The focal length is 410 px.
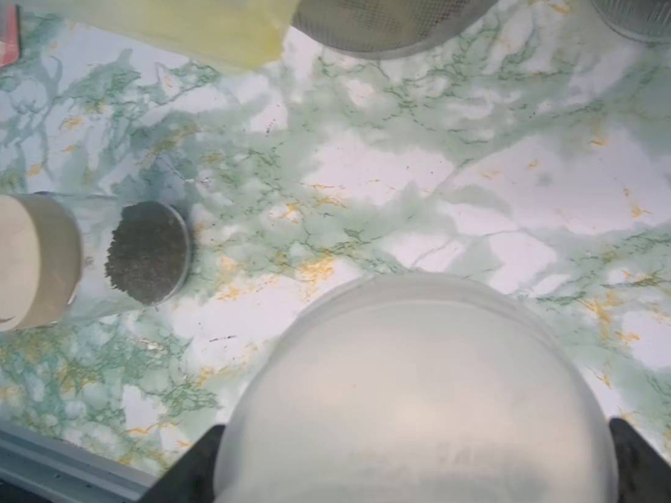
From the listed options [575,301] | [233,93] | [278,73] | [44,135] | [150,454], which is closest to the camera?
[575,301]

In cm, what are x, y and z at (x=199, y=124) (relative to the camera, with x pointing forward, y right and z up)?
(35.9, -11.0, 10.1)

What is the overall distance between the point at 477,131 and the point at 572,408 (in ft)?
0.689

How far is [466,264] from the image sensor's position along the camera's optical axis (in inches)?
10.20

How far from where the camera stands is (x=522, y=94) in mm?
238

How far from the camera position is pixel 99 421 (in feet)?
1.373

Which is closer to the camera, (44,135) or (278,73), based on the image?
(278,73)

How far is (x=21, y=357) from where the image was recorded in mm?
469

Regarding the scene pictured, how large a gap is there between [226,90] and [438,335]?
321 mm

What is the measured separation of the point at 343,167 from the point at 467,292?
0.230m

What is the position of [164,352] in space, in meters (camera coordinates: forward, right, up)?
(0.380, -0.138, -0.077)

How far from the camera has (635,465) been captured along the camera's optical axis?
0.074 meters

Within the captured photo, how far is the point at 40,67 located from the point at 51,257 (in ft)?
0.926

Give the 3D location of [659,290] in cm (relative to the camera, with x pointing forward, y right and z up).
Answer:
(20.8, 18.3, -2.1)

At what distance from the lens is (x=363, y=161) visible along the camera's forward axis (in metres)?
0.290

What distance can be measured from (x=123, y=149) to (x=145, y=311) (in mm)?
139

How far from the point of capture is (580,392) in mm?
75

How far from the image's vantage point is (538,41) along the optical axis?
0.760ft

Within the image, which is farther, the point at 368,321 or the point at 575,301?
the point at 575,301

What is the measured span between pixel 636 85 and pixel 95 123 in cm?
44.8

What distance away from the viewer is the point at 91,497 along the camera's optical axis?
42.0 centimetres

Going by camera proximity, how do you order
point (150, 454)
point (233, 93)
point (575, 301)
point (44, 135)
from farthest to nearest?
point (44, 135) → point (150, 454) → point (233, 93) → point (575, 301)

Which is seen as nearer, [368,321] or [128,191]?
[368,321]
